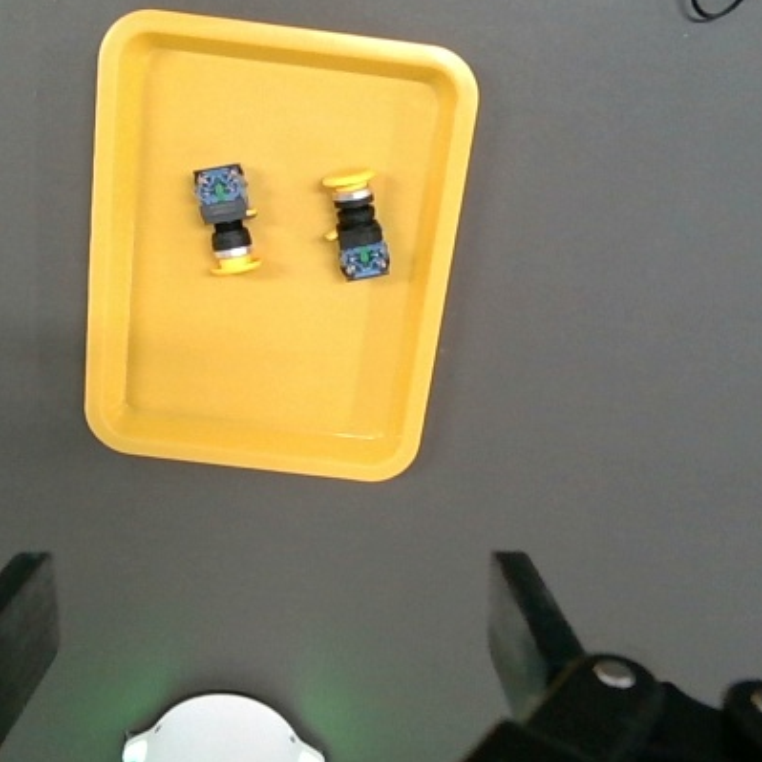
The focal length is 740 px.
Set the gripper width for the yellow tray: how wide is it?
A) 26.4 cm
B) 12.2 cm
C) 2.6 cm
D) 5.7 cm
A) 26.4 cm
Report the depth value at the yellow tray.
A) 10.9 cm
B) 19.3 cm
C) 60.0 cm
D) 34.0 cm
C) 60.0 cm
